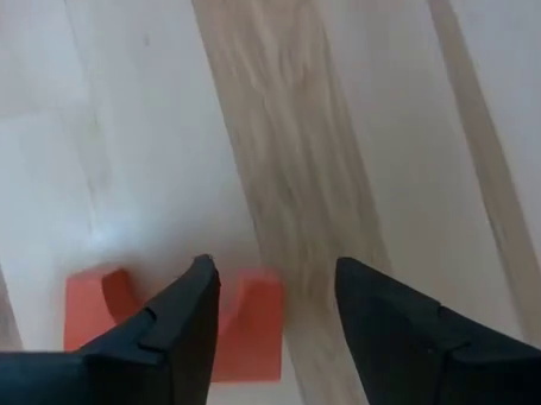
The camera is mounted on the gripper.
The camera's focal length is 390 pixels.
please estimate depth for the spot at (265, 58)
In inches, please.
5.7 in.

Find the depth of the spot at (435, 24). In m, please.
0.157 m.

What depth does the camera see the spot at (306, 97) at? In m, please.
0.146 m.

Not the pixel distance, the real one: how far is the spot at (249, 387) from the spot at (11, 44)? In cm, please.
14.7 cm.

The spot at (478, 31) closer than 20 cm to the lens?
Yes.

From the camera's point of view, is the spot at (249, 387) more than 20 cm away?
No.

